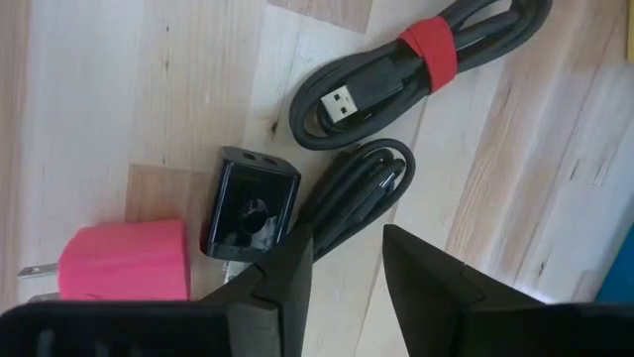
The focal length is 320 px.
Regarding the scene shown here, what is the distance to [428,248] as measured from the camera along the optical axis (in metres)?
0.086

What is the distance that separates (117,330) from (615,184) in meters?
0.327

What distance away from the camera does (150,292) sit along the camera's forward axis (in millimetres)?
115

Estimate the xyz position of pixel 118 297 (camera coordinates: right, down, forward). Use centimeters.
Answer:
(-6.9, 4.0, 11.1)

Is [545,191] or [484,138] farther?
[545,191]

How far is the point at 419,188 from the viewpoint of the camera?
7.23 inches

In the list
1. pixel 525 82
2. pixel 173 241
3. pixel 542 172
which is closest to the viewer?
pixel 173 241

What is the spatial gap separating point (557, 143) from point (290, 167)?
186 mm

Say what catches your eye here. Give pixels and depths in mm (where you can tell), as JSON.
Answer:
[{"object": "black charger", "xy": [249, 202], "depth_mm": 121}, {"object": "pink plug", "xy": [124, 260], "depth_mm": 109}, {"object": "red-banded black cable", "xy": [436, 69]}]

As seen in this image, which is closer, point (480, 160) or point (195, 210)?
point (195, 210)

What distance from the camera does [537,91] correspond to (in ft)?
0.633

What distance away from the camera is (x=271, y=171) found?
4.76 inches

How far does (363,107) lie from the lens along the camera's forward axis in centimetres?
13.6

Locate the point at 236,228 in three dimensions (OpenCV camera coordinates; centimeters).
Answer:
(-3.1, 1.8, 12.2)

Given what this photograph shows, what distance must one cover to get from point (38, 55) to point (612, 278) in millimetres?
406

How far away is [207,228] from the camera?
121mm

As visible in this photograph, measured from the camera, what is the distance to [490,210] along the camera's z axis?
8.20 inches

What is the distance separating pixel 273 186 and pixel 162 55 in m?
0.067
